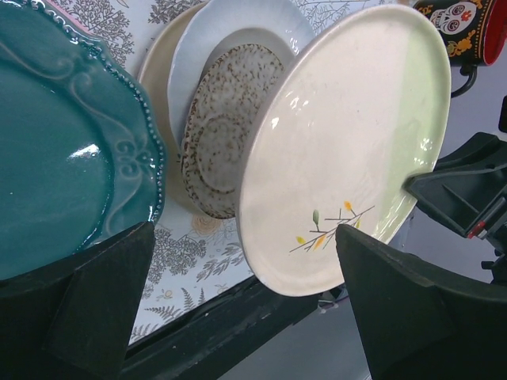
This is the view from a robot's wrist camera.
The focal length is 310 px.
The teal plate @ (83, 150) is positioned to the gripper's left.
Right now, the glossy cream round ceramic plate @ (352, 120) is 10.9 cm from the gripper tips.
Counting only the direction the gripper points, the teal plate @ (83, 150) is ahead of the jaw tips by 6.3 cm.
